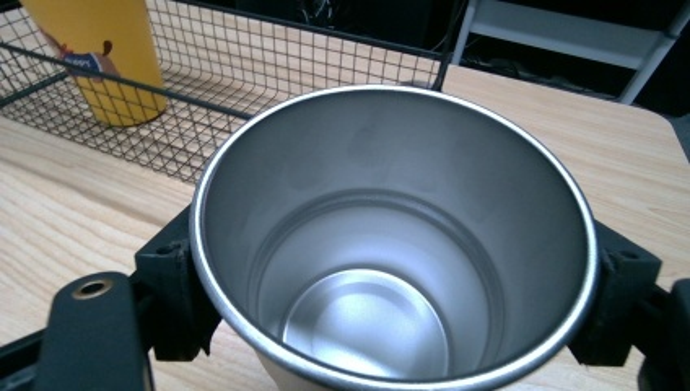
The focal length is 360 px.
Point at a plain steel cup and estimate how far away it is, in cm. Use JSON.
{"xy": [394, 243], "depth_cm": 12.5}
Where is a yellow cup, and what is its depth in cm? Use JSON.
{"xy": [96, 30], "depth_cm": 24.2}
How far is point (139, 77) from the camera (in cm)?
28.1
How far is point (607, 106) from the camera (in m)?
0.38
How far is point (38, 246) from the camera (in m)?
0.21
